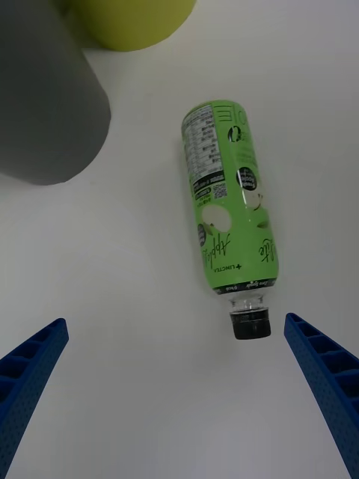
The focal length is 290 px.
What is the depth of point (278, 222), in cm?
28.0
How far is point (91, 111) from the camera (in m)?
0.312
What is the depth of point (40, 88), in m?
0.240
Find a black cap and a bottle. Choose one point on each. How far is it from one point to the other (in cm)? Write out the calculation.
Black cap: at (254, 323), depth ~ 23.2 cm
Bottle: at (235, 240), depth ~ 22.9 cm
Offset across the image ~ 6.7 cm
Depth offset = 23.2 - 22.9 = 0.3 cm
Total distance = sqrt(offset across the image**2 + depth offset**2) = sqrt(6.7**2 + 0.3**2) = 6.7 cm
